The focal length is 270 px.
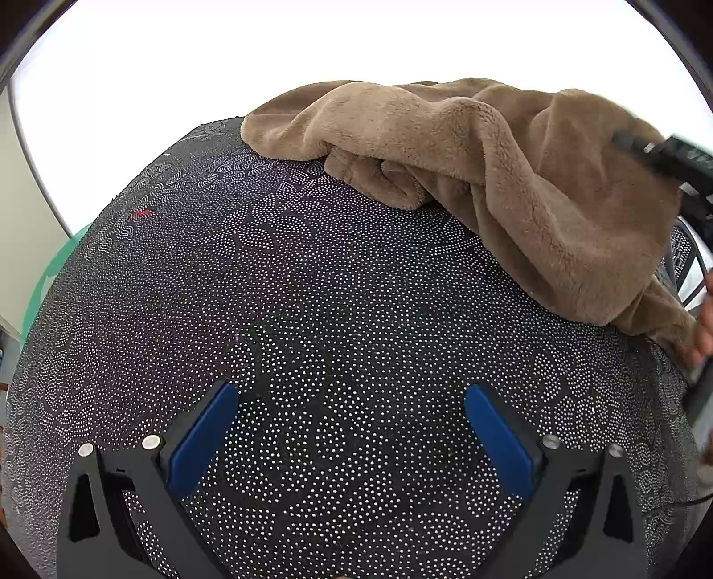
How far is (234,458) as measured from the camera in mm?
109

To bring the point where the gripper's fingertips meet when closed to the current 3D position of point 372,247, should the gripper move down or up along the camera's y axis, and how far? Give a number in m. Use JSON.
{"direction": "up", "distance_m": 0.075}

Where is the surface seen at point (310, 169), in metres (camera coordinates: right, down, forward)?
(-0.043, -0.139, 0.255)

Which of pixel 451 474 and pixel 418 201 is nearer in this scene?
pixel 451 474

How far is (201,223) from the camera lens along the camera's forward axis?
0.21m

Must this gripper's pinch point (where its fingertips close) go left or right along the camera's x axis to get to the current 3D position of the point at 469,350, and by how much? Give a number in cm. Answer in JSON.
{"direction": "right", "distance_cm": 6.5}

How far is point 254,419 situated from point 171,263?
0.469 feet

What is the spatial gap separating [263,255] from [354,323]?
0.08 metres

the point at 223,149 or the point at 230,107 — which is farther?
the point at 230,107

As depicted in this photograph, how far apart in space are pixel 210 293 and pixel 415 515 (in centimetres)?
17.5

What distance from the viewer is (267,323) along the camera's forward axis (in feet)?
0.50

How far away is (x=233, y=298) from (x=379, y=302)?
0.09 metres

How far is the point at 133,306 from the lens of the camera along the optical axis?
0.517ft

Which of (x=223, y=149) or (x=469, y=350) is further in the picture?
(x=223, y=149)

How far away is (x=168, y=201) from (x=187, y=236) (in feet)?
0.30

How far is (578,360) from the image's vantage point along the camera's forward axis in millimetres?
136

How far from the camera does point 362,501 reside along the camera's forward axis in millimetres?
100

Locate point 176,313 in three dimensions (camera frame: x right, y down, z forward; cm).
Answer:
(-11.7, 0.6, 15.6)

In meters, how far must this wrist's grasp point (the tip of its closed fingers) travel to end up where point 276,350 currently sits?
0.04

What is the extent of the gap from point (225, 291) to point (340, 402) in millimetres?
102

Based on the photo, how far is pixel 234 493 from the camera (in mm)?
99

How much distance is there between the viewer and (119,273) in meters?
0.18

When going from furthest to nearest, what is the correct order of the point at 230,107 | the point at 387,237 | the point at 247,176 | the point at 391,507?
the point at 230,107
the point at 247,176
the point at 387,237
the point at 391,507

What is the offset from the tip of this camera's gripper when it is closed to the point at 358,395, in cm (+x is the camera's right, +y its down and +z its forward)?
(0.3, 1.0, 0.0)

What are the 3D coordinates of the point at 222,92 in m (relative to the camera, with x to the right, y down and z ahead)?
(-0.272, -0.443, 0.395)

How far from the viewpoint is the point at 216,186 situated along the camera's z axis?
0.24m

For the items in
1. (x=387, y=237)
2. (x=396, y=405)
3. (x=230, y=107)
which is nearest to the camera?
(x=396, y=405)
